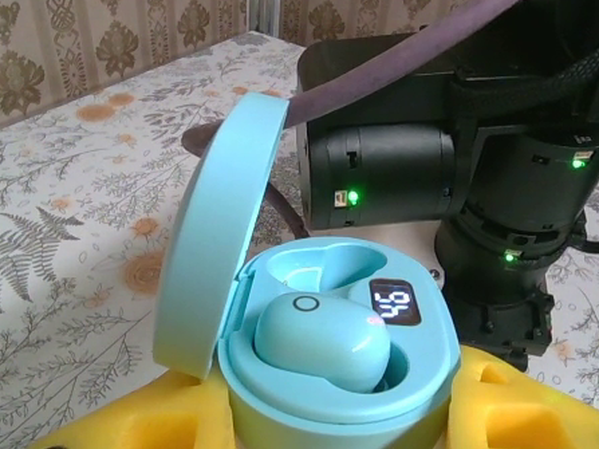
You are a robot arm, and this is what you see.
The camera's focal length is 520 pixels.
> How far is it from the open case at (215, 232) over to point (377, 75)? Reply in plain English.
From the open case at (215, 232) to point (377, 75) it is 88 mm.
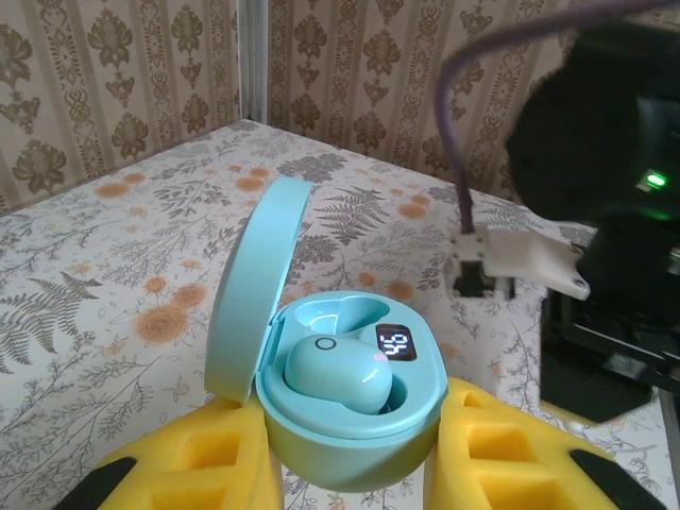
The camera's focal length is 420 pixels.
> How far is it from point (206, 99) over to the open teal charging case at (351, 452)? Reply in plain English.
From point (206, 99) to the open teal charging case at (351, 452) it is 800 mm.
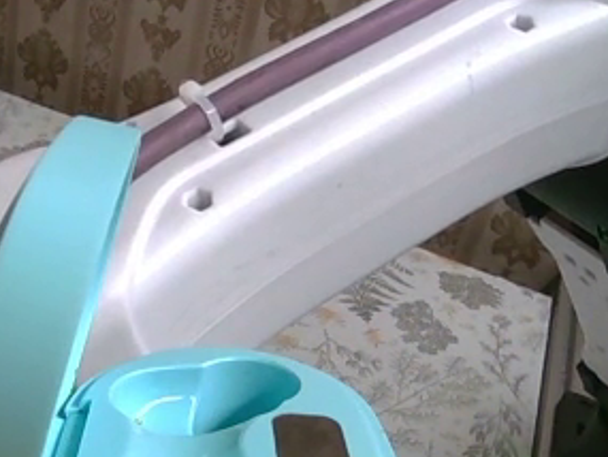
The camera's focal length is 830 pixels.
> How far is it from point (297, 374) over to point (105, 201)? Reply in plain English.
From point (297, 374) to point (105, 201) it is 48 mm.
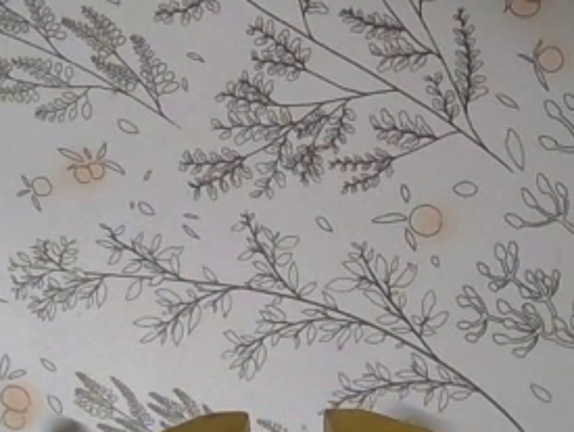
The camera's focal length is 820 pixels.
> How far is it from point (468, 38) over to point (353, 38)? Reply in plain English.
From point (468, 38) to point (353, 38) it is 31 mm.
